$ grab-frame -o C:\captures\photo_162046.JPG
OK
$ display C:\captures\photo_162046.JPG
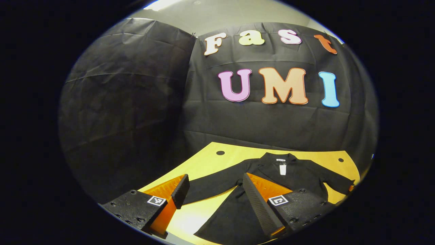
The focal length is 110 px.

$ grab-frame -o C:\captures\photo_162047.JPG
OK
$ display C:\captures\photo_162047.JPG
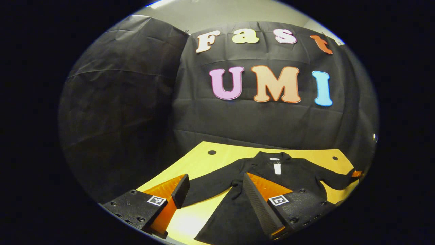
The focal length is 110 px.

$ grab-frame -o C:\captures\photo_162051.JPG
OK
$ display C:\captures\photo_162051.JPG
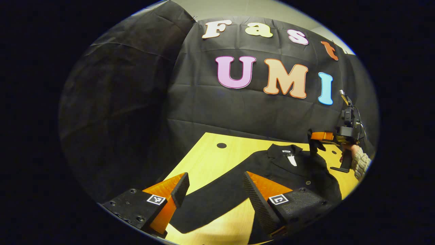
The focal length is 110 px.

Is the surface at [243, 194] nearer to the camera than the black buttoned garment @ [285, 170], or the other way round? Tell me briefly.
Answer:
Pretty sure it's the surface at [243, 194].
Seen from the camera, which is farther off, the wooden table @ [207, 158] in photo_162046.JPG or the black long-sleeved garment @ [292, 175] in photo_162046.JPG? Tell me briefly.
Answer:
That would be the wooden table.
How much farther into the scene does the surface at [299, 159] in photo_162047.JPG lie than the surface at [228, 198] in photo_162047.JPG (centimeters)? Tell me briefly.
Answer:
14.7 cm, approximately.
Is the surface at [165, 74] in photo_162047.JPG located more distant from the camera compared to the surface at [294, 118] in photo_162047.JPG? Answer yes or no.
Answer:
yes
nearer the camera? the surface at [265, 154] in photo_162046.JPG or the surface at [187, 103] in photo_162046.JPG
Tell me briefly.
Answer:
Pretty sure it's the surface at [265, 154] in photo_162046.JPG.
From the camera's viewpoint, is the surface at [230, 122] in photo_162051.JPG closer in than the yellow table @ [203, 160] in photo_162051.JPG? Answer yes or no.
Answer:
no
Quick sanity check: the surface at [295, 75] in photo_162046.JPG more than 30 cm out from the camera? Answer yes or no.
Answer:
yes
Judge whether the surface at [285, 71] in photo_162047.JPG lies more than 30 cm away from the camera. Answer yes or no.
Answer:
yes
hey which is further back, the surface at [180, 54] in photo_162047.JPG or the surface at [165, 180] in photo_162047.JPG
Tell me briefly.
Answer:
the surface at [180, 54] in photo_162047.JPG
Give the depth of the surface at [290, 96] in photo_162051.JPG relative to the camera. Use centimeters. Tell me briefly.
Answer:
About 58.5 cm.
